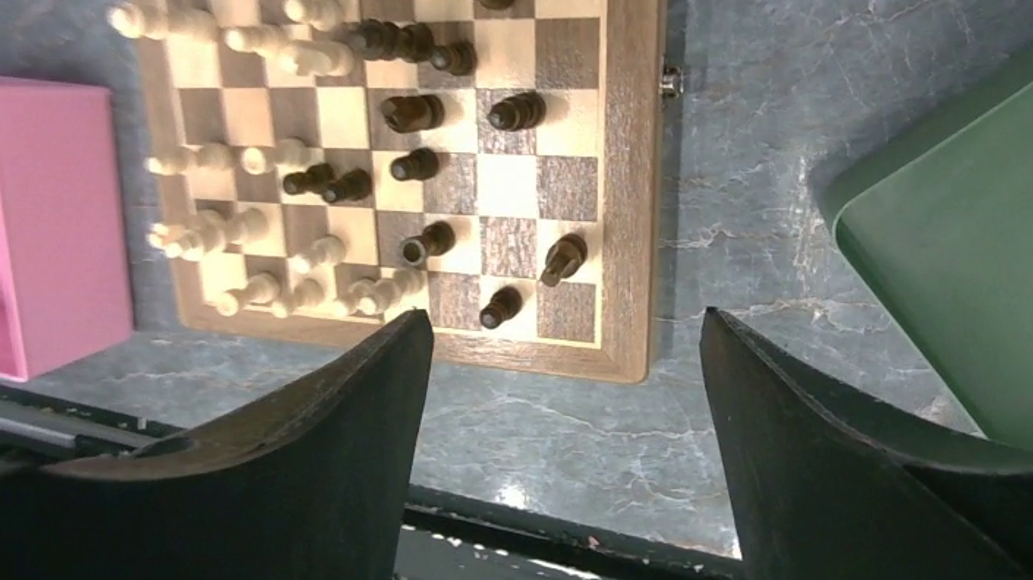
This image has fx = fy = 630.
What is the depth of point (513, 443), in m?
0.372
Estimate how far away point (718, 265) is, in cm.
31.5
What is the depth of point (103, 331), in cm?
40.3
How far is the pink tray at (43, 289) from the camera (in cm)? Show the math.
Real size ≈ 16.8 cm
Edges: (43, 82), (43, 372)
Size in the image = 372 - 82 = 290 px
Distance from the camera = focal length · real size / size in the image = 630 · 16.8 / 290 = 36.5 cm
